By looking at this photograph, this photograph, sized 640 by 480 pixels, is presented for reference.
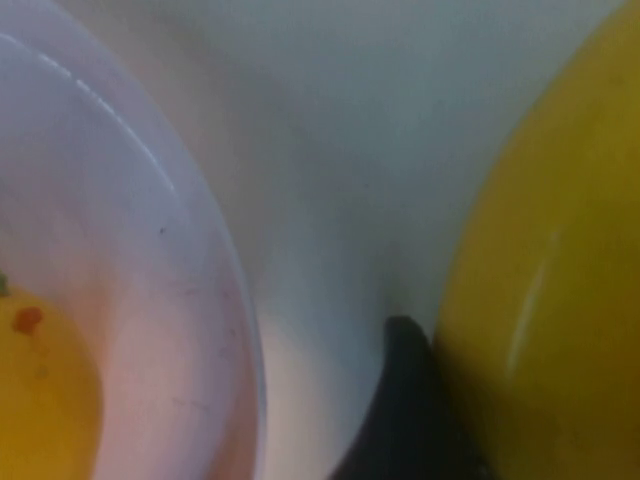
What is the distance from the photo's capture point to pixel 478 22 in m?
0.127

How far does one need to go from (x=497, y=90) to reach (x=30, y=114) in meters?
0.101

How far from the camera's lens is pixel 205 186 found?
13.4 centimetres

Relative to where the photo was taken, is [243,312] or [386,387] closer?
[386,387]

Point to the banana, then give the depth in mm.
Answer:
(560, 280), 98 mm

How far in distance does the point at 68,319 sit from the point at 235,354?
41 millimetres

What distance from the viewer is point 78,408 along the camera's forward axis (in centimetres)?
14.3

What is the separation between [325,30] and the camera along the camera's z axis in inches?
5.12

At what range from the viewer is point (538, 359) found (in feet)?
0.325

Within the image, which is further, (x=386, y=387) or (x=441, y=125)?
(x=441, y=125)

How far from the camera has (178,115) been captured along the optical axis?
0.432 ft

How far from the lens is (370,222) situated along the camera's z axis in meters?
0.134

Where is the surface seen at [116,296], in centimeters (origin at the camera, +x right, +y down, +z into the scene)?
(-4.5, 1.2, 14.1)

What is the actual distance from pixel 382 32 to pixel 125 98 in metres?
0.057

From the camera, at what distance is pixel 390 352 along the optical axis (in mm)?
100

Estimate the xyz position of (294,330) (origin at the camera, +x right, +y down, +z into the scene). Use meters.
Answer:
(-0.004, 0.019, 0.137)
